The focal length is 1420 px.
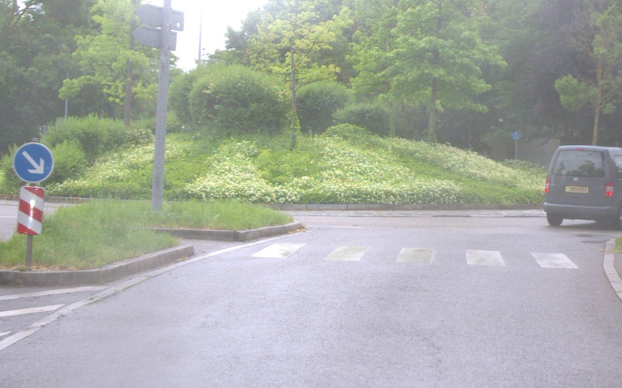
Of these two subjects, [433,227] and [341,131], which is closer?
[433,227]

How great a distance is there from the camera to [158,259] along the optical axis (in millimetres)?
17768

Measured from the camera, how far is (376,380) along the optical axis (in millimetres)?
9974

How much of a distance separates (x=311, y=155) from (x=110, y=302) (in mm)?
24448

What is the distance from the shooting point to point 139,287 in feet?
51.2

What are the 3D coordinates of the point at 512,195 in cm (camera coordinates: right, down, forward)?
(535, 5, 3768)

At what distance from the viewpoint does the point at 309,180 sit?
3722 centimetres

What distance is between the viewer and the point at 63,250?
17.3 m

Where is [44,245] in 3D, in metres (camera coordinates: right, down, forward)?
(-3.26, 0.62, 17.51)

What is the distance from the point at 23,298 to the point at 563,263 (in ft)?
29.9

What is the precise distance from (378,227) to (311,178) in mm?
8013

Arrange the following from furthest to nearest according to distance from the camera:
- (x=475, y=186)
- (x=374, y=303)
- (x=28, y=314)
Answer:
(x=475, y=186) → (x=374, y=303) → (x=28, y=314)

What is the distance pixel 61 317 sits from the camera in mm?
13069

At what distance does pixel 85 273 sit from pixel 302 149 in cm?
2427

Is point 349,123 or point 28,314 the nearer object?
point 28,314

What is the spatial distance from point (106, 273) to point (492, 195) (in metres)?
22.8

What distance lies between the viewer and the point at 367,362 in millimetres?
10861

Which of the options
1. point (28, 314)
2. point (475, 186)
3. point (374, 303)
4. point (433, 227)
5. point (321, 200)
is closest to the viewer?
point (28, 314)

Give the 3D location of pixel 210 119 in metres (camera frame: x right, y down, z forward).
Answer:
(-2.97, -2.18, 42.06)

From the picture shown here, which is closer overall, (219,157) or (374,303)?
(374,303)

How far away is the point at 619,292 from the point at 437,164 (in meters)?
23.5

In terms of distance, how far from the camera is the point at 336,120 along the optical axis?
45.8 metres

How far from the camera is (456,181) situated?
3879cm
